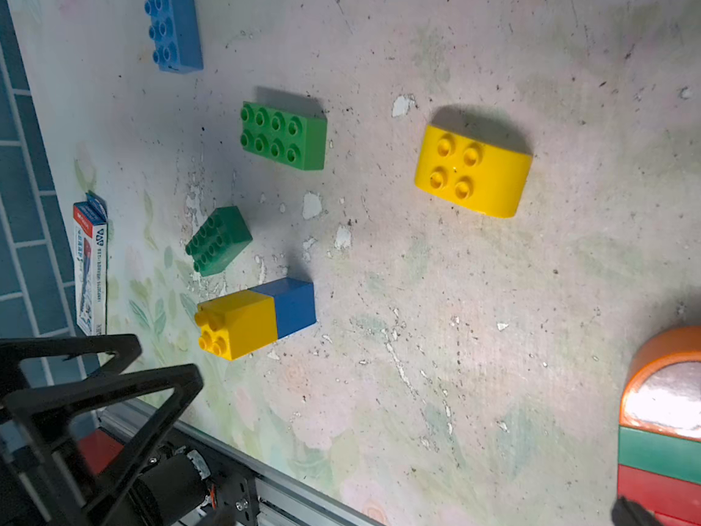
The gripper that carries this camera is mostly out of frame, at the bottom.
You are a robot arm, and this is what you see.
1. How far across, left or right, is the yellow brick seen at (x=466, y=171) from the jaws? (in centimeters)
2.6 cm to the right
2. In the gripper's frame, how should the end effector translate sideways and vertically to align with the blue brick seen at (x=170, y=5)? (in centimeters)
18.9 cm to the left, 12.6 cm up
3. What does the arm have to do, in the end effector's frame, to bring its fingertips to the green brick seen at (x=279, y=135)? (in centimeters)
9.3 cm to the left, 4.8 cm up, 23.0 cm forward
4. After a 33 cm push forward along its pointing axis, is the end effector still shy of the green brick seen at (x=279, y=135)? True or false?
false
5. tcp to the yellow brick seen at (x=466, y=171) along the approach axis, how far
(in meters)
about 0.155 m
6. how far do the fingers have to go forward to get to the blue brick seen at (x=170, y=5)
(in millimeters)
about 306 mm
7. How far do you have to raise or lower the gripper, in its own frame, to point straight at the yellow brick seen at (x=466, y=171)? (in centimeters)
4.2 cm up
